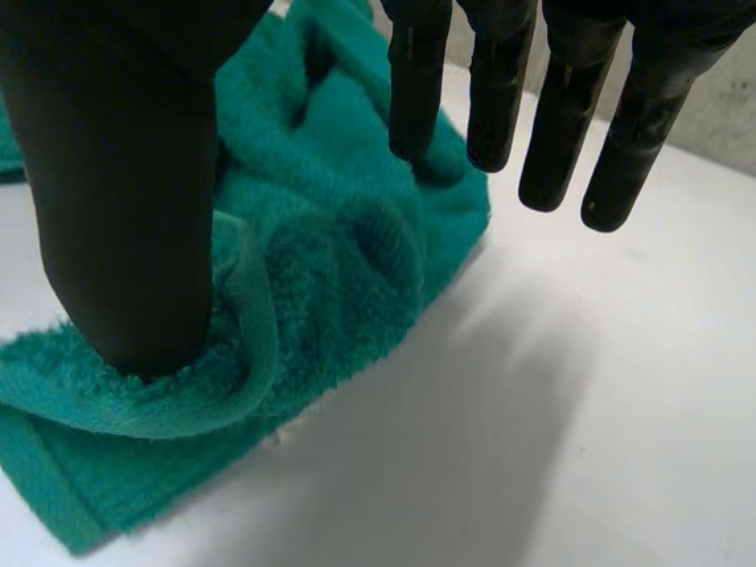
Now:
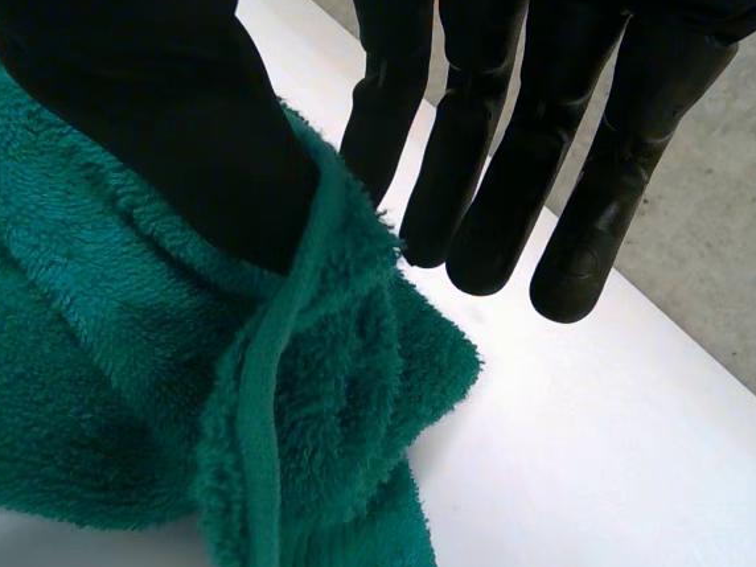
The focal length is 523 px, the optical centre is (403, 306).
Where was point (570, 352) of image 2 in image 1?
[738, 262]
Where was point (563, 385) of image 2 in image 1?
[752, 295]
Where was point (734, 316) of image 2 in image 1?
out of view
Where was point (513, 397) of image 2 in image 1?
[712, 321]
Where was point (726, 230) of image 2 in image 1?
out of view
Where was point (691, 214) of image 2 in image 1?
out of view
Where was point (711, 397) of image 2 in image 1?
out of view
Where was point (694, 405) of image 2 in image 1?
out of view
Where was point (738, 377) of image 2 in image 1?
out of view
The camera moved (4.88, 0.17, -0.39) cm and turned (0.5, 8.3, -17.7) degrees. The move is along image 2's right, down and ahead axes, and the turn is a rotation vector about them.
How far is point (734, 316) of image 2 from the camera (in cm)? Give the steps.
Match in image 1: out of view, so can't triangulate
Depth by eye ≈ 56.5 cm
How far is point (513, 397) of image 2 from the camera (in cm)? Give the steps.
Match in image 1: (712, 321)
Lens distortion: small
With the camera's turn undone = (712, 321) rotated by (-0.5, -8.3, 17.7) degrees = (600, 400)
Shift in x = 600 - 513 = 87 px
Pixels from centre = 600 - 403 = 197 px
Depth = (focal length * move right - pixels from centre * move ahead) / shift = (523 * 4.88 - 197 * (-0.39)) / 87 = (2552.24 - (-76.83)) / 87 = 2629.07 / 87 = 30.2 cm
